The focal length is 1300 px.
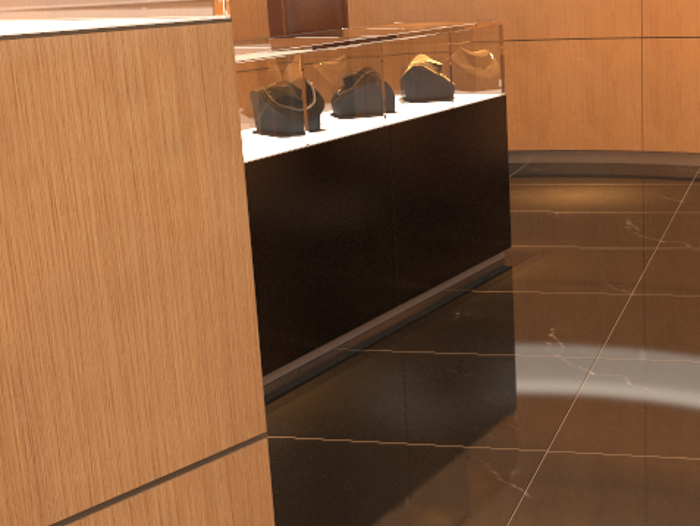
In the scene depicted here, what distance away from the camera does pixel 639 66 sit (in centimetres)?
943

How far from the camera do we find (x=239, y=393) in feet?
5.31

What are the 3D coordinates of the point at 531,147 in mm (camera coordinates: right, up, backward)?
(1393, 883, -9903)

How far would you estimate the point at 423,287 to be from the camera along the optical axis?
19.5 feet

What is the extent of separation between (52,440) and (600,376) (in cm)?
357

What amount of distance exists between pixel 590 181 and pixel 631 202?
2.87 feet

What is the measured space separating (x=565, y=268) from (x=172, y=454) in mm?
5108

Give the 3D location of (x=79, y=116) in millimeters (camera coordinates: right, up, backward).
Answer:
(-281, 152, -1403)

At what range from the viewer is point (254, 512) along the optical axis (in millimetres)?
1659

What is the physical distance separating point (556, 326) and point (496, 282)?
862mm

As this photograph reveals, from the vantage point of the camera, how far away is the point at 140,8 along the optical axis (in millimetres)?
1456

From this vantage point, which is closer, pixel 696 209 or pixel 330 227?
pixel 330 227

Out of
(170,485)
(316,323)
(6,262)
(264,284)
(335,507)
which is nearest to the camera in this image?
(6,262)

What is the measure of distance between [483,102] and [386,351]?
5.56 ft

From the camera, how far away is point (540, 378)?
4784 mm

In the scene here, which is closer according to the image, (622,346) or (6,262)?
(6,262)

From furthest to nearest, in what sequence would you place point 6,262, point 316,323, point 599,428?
point 316,323 → point 599,428 → point 6,262

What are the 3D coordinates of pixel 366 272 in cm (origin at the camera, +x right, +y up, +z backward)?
(7, -4, -548)

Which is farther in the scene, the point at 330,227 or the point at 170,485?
the point at 330,227

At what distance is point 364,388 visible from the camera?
4.81m

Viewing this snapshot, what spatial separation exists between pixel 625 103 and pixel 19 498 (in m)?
8.61

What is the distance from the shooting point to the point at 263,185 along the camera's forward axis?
4.80 metres

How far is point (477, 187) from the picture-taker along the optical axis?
6.39 metres
